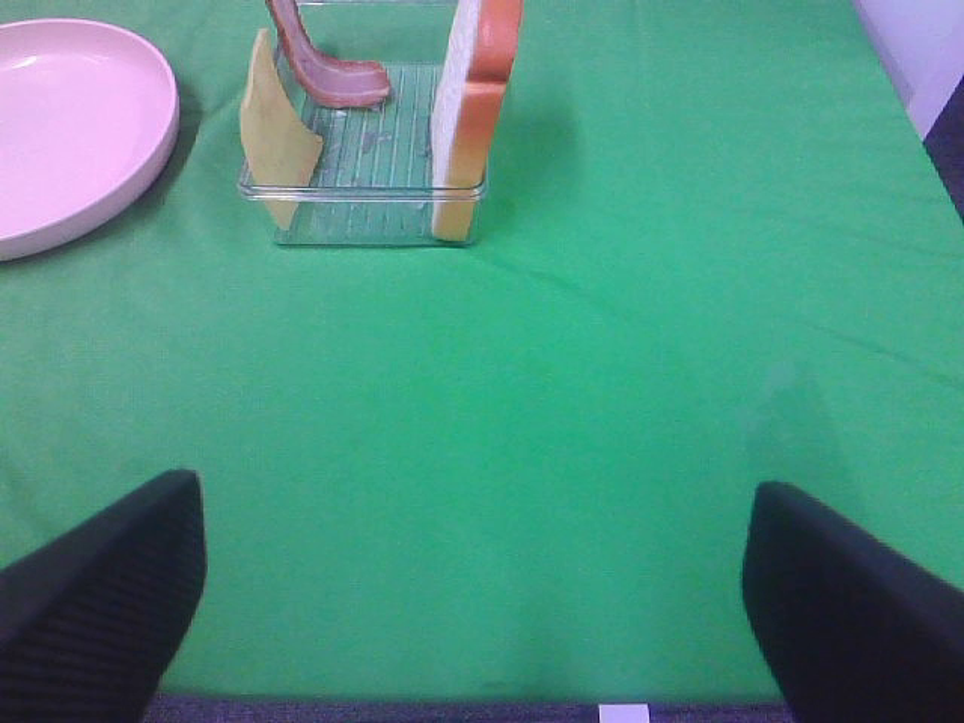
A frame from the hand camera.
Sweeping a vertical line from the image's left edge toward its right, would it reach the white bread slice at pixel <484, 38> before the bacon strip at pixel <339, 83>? no
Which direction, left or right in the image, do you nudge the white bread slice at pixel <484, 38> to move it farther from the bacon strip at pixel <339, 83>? right
